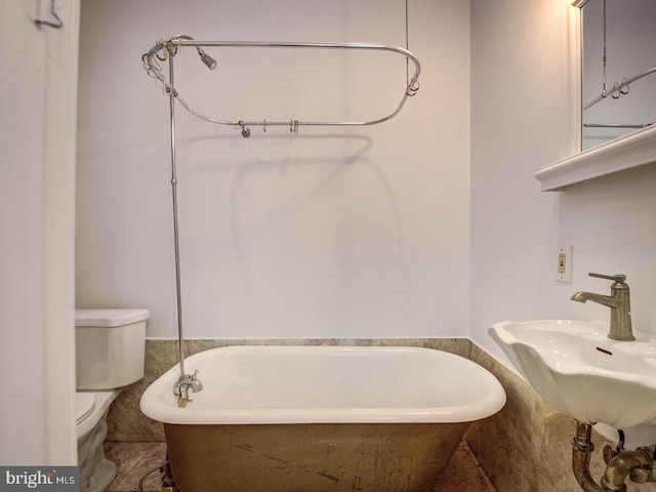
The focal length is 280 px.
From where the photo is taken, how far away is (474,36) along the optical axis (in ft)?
5.11

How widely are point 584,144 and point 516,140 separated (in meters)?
0.36

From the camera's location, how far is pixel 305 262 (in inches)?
62.9

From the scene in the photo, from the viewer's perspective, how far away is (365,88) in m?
1.59

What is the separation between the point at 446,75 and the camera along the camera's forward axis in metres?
1.60

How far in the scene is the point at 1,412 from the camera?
1.41 feet

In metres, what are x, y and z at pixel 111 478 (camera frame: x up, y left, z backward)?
(-1.06, 0.99, -1.28)

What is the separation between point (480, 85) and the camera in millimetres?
1497

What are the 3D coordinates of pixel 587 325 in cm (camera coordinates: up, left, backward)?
(-23, -77, -83)

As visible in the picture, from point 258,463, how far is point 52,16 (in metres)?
1.30

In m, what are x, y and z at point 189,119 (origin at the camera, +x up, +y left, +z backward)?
(0.71, 0.78, -1.58)

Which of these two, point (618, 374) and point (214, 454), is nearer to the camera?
point (618, 374)

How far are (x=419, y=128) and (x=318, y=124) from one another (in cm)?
59

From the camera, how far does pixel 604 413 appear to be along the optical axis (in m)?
0.58

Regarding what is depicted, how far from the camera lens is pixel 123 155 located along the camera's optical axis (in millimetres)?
1581

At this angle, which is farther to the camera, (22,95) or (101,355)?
(101,355)

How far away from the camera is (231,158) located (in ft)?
5.20

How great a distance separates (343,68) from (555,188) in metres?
1.24

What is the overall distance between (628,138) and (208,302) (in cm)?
176

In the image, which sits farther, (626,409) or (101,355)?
(101,355)

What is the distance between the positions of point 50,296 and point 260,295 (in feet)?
3.78

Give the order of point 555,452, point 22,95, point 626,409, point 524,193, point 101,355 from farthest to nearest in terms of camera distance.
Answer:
1. point 101,355
2. point 524,193
3. point 555,452
4. point 626,409
5. point 22,95

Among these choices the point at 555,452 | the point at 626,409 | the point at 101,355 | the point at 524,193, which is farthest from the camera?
the point at 101,355
